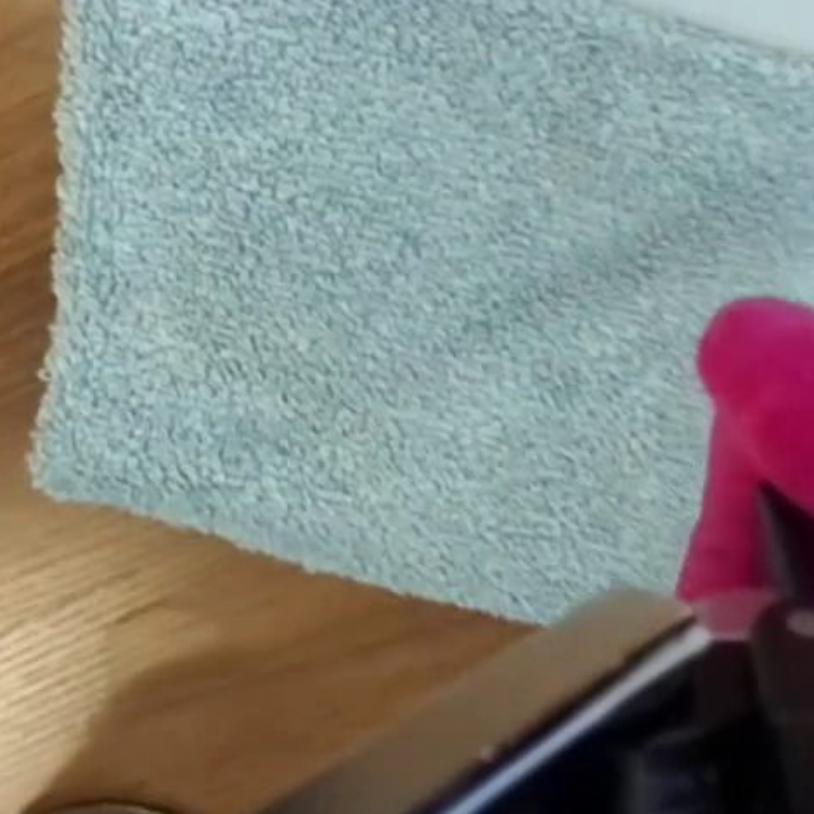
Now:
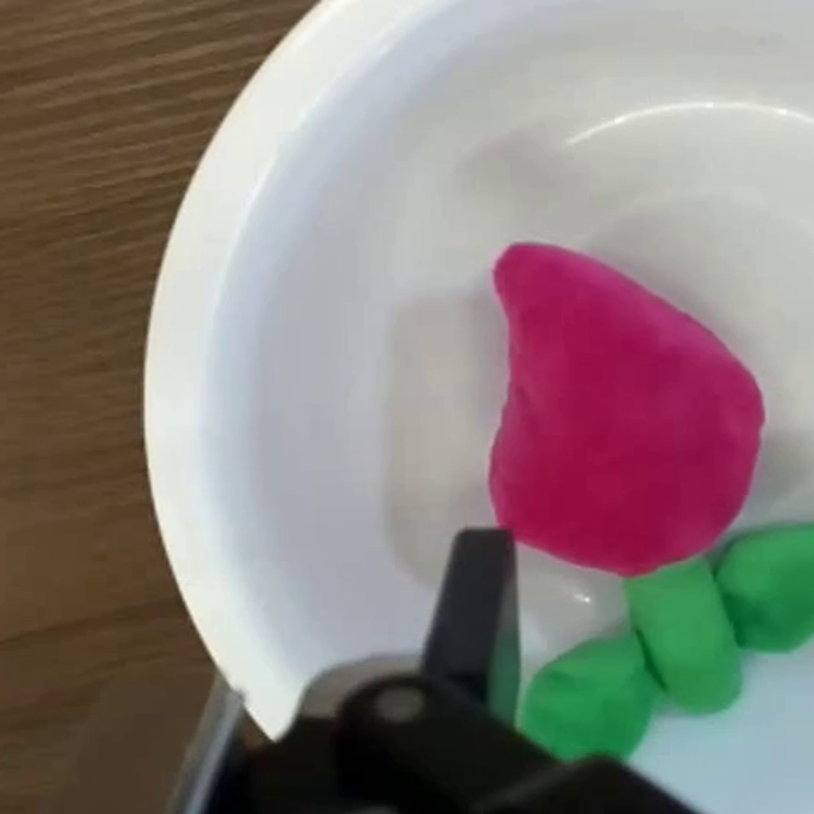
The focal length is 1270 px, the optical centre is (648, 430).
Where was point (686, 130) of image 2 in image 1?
out of view
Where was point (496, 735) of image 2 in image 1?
on the gripper
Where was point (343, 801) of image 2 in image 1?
on the gripper
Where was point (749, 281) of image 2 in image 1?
out of view
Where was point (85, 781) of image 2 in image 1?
on the gripper
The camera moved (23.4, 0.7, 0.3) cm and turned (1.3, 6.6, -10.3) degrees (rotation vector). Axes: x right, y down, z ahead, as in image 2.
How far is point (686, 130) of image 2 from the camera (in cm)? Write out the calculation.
Same point in image 1: out of view, so can't triangulate
Depth ≈ 28.2 cm
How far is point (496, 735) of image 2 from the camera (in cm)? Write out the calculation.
Same point in image 1: it moves with the camera, so can't triangulate
Depth ≈ 11.2 cm
